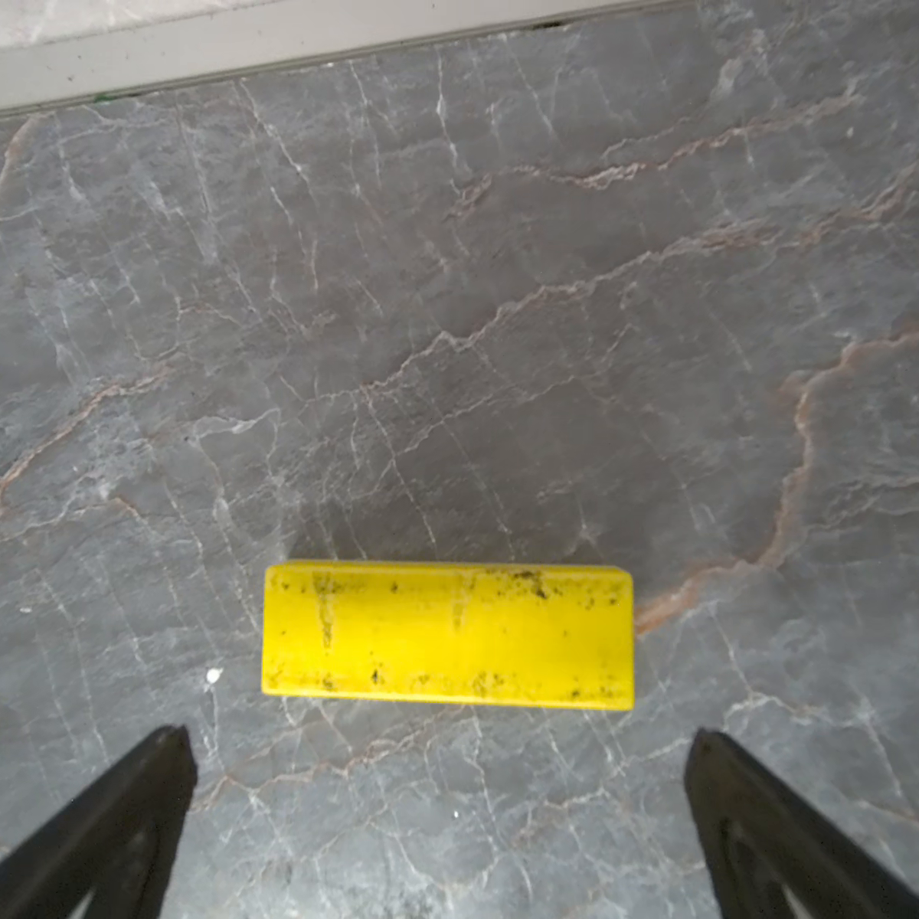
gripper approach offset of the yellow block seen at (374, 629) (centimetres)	3.3
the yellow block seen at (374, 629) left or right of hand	left
